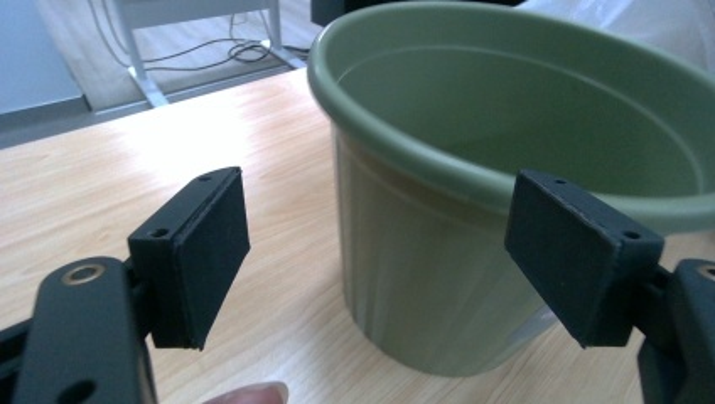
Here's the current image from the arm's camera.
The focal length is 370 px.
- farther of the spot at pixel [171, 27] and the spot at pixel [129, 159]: the spot at pixel [171, 27]
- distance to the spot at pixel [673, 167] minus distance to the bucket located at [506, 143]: -11.1 cm
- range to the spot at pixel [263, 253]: 33.4 cm
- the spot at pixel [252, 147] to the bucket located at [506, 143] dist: 29.2 cm
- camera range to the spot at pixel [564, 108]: 26.9 cm
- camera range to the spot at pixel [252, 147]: 44.8 cm
